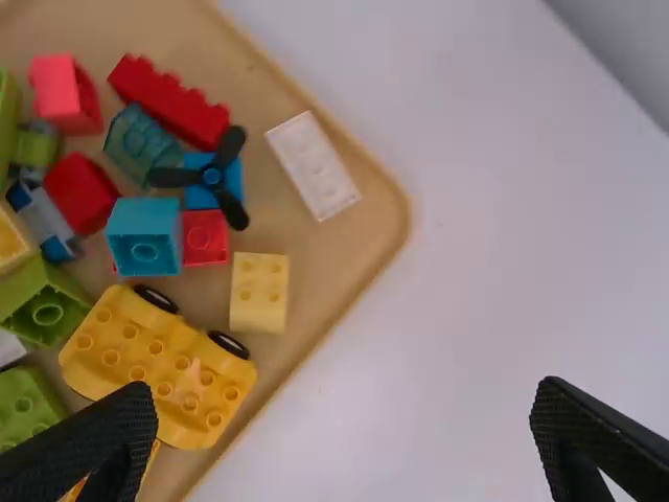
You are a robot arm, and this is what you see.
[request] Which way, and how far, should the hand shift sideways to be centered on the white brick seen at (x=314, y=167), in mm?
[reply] Left 19 mm.
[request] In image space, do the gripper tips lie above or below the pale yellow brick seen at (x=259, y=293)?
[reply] Below.
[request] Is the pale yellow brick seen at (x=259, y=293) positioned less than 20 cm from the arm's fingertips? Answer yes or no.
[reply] Yes.
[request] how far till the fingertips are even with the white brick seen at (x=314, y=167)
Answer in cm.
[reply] ~18.1 cm.
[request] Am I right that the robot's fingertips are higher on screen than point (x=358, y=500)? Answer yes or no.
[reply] Yes.
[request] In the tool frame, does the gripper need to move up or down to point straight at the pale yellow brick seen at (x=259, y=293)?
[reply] Down.
